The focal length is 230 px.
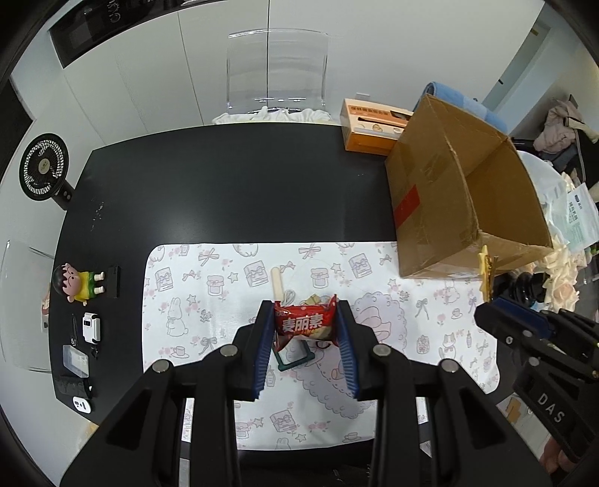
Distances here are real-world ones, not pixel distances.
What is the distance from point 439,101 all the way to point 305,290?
1.446 ft

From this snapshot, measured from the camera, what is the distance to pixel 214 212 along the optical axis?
1.404 feet

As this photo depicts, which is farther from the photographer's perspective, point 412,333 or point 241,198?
point 241,198

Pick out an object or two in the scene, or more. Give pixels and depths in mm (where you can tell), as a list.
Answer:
- figurine (75, 280)
- patterned mat (209, 285): 381 mm
- clip (487, 275): 124 mm
- fan (45, 167)
- red snack packet (304, 325): 112 mm
- box (442, 187): 288 mm

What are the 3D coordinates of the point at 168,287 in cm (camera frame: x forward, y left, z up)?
(37.0, 25.4, -7.4)

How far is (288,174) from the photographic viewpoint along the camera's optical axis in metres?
0.472

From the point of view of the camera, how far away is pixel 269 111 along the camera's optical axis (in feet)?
3.027

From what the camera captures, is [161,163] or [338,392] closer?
[338,392]

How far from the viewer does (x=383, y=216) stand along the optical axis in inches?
18.15

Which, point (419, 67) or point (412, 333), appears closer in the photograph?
point (412, 333)

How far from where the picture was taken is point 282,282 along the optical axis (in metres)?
0.397

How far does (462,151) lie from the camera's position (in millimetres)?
424

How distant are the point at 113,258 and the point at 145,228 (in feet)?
0.349

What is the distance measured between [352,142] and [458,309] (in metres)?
0.444

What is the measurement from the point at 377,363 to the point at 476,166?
63.7 cm

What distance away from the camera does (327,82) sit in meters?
1.039

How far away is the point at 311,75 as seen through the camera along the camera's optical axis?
0.886 m

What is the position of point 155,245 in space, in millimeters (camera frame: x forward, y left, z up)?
(393, 302, 4)
